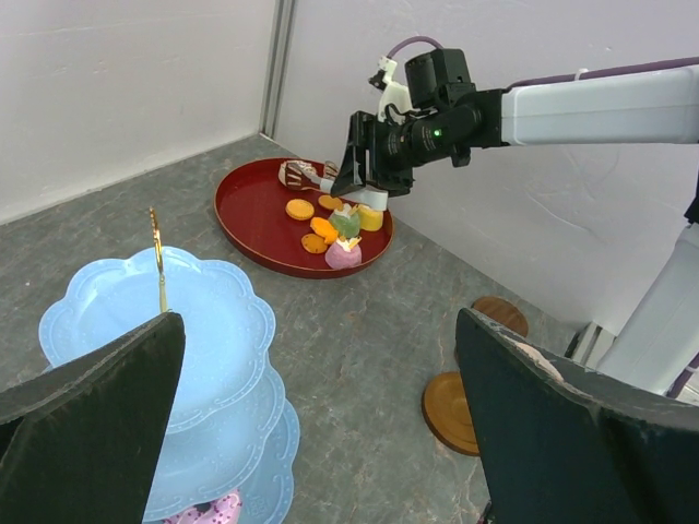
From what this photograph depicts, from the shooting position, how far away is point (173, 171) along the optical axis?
2.665 ft

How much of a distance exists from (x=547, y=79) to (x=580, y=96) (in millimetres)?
51

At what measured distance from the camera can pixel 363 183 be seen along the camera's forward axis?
633 mm

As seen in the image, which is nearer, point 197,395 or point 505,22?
point 197,395

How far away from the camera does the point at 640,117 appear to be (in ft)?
1.260

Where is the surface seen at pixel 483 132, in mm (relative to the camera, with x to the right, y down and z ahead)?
(138, -134, 496)

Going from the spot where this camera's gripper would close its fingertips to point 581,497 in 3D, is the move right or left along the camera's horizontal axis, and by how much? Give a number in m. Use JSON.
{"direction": "right", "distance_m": 0.048}

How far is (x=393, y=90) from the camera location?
0.624 meters

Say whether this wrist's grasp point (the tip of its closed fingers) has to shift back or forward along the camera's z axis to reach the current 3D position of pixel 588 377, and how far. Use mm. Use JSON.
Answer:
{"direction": "back", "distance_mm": 55}

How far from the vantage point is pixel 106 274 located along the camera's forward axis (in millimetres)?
336

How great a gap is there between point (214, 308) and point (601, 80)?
368 millimetres

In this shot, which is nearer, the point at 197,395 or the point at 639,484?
the point at 639,484

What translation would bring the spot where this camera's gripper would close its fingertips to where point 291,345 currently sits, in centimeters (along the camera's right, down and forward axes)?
(-6.6, 8.8, 45.5)

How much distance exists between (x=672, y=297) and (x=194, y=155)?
75.7cm

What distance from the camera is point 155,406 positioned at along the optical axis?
0.119 meters

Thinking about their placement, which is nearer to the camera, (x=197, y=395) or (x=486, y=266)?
(x=197, y=395)

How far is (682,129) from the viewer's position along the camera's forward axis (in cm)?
36.3

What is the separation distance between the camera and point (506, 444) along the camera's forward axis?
111mm

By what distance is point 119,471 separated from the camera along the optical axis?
9.9 centimetres

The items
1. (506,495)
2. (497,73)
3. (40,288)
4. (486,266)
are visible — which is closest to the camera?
(506,495)

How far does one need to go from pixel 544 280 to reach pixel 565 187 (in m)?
0.162

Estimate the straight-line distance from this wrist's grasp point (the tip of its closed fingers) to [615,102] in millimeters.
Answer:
367

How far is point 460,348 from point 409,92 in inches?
19.04

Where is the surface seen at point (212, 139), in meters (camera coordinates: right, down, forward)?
(-0.266, -0.238, 0.902)

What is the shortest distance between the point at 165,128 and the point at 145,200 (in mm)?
144

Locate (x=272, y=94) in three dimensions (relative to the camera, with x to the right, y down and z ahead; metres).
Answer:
(-0.158, -0.342, 0.954)

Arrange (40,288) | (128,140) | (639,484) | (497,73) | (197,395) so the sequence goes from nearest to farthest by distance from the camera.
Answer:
(639,484), (197,395), (40,288), (497,73), (128,140)
